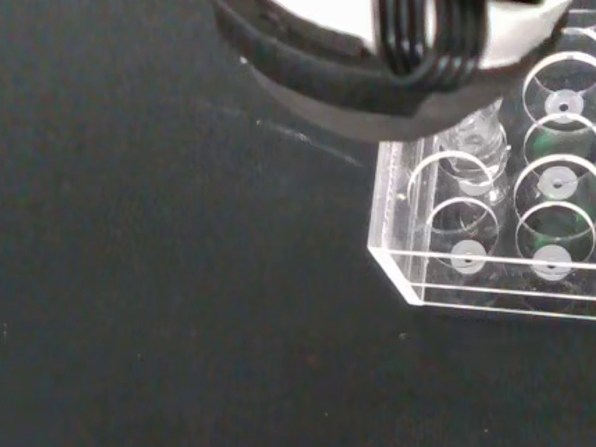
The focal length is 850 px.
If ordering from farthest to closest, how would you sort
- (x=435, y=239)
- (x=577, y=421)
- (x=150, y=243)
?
(x=150, y=243) → (x=435, y=239) → (x=577, y=421)

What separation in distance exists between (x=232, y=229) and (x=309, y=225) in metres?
0.027

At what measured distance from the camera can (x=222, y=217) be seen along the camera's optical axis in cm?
29.0

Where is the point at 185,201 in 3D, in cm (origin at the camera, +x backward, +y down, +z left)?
(-29.5, -0.8, 3.9)

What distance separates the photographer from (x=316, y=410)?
0.264 metres

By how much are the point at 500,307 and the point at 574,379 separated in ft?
0.096

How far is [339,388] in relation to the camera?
0.264 meters

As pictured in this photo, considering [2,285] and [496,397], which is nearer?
[496,397]

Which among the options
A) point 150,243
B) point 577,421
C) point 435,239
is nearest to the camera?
point 577,421

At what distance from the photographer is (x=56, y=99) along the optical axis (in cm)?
32.0

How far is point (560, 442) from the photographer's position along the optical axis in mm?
244

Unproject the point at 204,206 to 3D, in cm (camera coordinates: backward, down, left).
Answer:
(-29.2, -0.6, 3.2)

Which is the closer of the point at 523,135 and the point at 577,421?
the point at 577,421

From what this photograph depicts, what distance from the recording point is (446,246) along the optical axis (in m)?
0.263

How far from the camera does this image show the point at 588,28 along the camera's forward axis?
0.889ft

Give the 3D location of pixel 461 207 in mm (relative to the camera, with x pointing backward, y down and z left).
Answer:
(-264, -5, -51)

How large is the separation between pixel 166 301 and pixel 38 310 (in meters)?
0.049

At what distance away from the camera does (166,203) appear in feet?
0.973

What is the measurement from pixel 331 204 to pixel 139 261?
7.0 cm

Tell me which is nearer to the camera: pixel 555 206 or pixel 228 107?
pixel 555 206

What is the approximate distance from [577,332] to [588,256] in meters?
0.023

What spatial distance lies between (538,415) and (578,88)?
0.101 metres

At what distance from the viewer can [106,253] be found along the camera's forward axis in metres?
0.298
